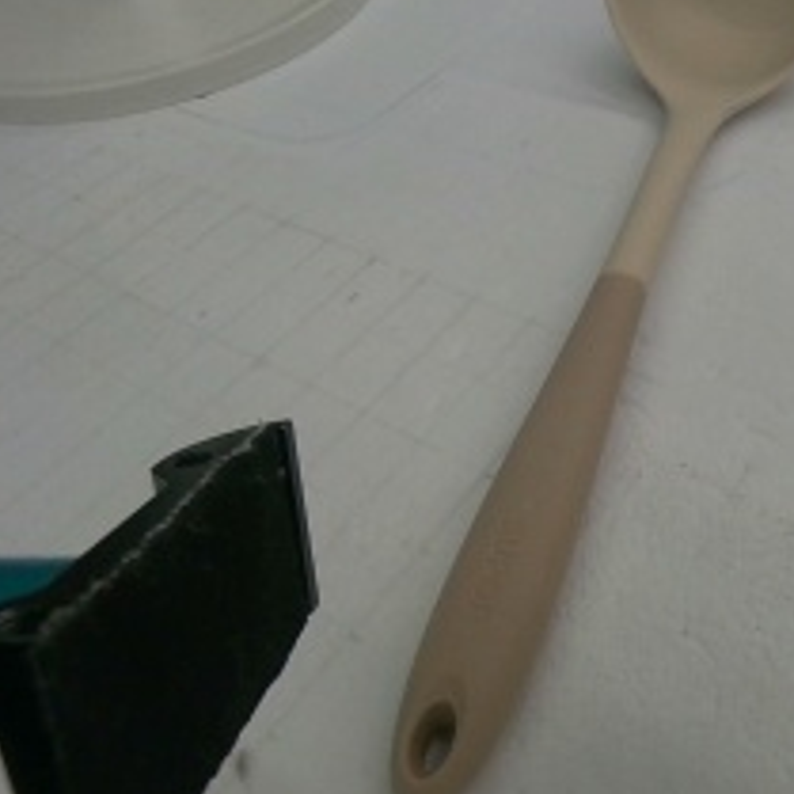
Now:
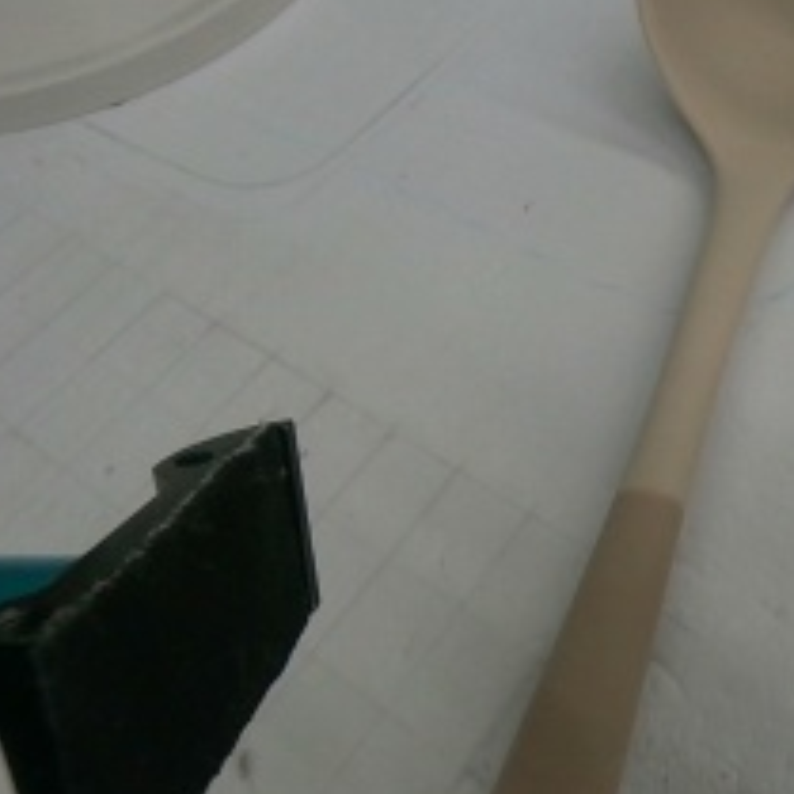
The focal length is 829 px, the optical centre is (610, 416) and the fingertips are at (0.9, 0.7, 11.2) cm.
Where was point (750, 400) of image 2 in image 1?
[693, 248]
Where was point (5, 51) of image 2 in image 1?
[117, 59]
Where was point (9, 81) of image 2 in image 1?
[121, 77]
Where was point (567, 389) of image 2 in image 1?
[556, 246]
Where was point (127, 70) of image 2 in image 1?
[208, 69]
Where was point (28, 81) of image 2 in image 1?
[135, 76]
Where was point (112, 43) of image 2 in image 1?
[197, 50]
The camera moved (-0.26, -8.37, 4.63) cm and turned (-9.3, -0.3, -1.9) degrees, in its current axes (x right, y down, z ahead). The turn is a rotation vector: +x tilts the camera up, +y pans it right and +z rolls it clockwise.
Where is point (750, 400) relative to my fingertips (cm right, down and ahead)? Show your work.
Same point in image 1: (693, 248)
Lens distortion: small
Without the rotation = (693, 248) rotated by (9.3, 0.3, 1.9) degrees = (710, 105)
Parallax in y = 105 − 400 = -295 px
Pixels from centre = 105 − 416 = -311 px
Depth = (focal length × move down − pixels from centre × move ahead) ÷ parallax = (829 × (-8.37) − (-311) × 4.63) ÷ (-295) = (-6938.73 − (-1439.93)) ÷ (-295) = -5498.8 ÷ (-295) = 18.6 cm
Right of the camera = (x − centre x) × depth ÷ focal length = (750 − 610) × 18.6 ÷ 829 = 3.1 cm
Down from the camera = (y − centre y) × depth ÷ focal length = (400 − 416) × 18.6 ÷ 829 = -0.4 cm
Offset = (right, down, depth) − fingertips = (3.1, -0.4, 18.6) − (0.9, 0.7, 11.2) = (2.2, -1.1, 7.4) cm
Is that point where the fingertips would close? no
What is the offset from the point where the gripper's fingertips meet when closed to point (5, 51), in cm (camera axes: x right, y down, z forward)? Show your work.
Same point in image 1: (117, 59)
Lens distortion: small
Without the rotation = (117, 59) rotated by (9.3, 0.3, 1.9) degrees = (93, -131)
Parallax in y = -131 − 51 = -182 px
Pixels from centre = -131 − 416 = -547 px
Depth = (focal length × move down − pixels from centre × move ahead) ÷ parallax = (829 × (-8.37) − (-547) × 4.63) ÷ (-182) = (-6938.73 − (-2532.61)) ÷ (-182) = -4406.12 ÷ (-182) = 24.2 cm
Right of the camera ≈ -17.9 cm
Down from the camera ≈ -10.8 cm
Offset = (right, down, depth) − fingertips = (-17.9, -10.8, 24.2) − (0.9, 0.7, 11.2) = (-18.8, -11.5, 13.0) cm
Is that point where the fingertips would close? no
